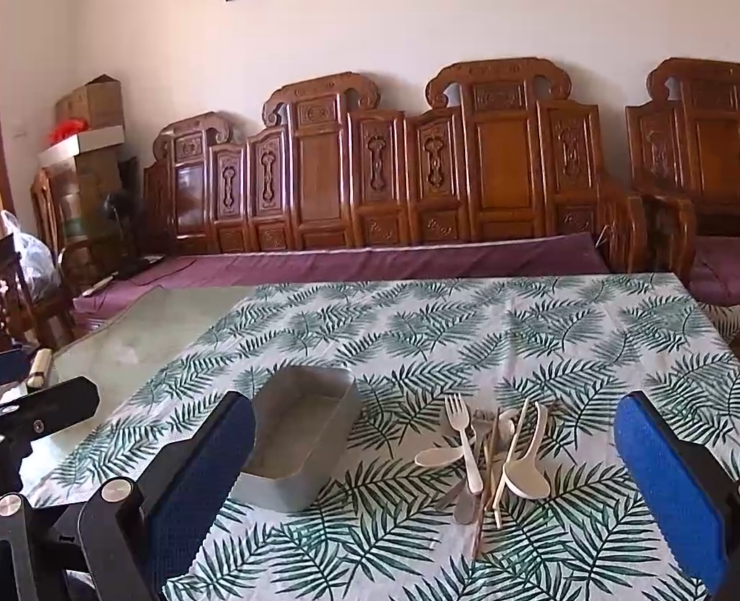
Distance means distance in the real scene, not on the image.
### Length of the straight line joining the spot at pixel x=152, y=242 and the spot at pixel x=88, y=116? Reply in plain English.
Roughly 768 mm.

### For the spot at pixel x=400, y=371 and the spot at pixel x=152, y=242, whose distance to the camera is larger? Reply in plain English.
The spot at pixel x=152, y=242 is deeper.

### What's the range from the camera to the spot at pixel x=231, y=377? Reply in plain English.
I'd say 712 mm.

